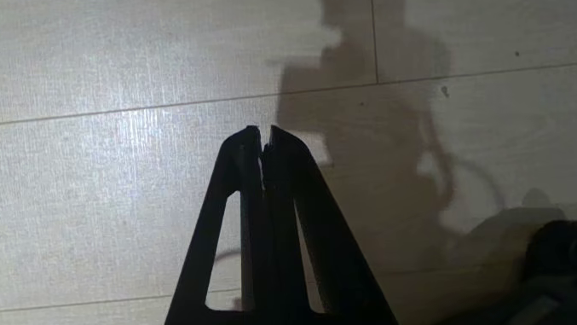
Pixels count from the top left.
[request] How far away does the surface at (79, 235) sit from the point where this was shot, in mm?
[reply] It's roughly 542mm from the lens.
[request] dist the surface at (79, 235) to the surface at (493, 193), in mm?
[reply] The distance is about 420mm.
[request] What's the length of the vector from the surface at (381, 33) to the surface at (498, 87), in mm?
[reply] I get 127mm.
